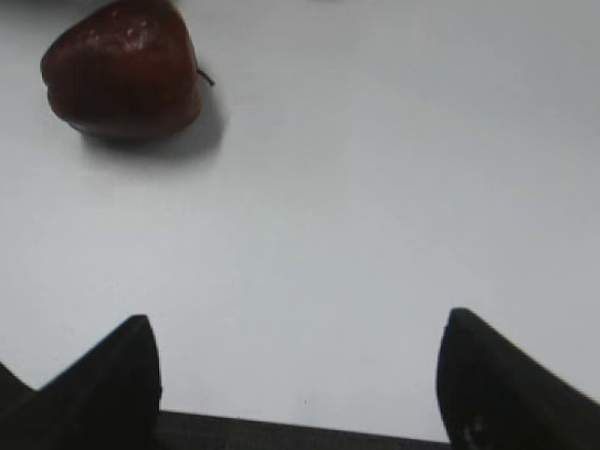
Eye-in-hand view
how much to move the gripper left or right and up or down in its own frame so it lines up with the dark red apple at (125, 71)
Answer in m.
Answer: 0.083 m left / 0.040 m up.
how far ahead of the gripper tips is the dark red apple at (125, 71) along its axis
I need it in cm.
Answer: Roughly 17.9 cm.
